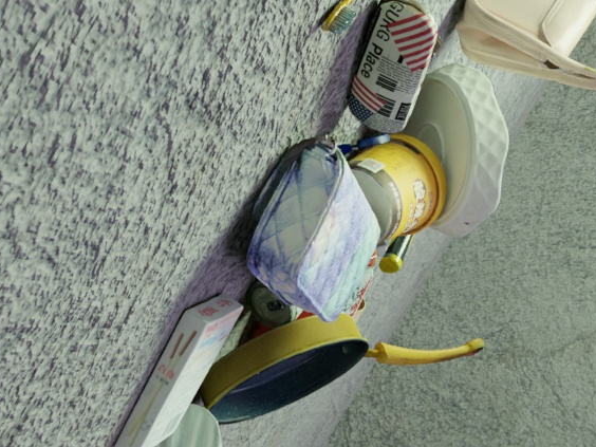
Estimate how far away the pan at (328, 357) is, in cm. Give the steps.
Opposite edges: (215, 418), (483, 340)
Real size ≈ 32.0 cm
Size in the image = √((483 − 215)² + (418 − 340)²) = 279 px
Focal length ≈ 970 px
Distance = focal length × real size / size in the image = 970 × 32.0 / 279 = 111.3 cm
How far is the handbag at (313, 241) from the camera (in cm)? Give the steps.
Opposite edges: (345, 157), (283, 303)
Real size ≈ 15.1 cm
Size in the image = √((345 − 283)² + (303 − 157)²) = 159 px
Distance = focal length × real size / size in the image = 970 × 15.1 / 159 = 92.1 cm
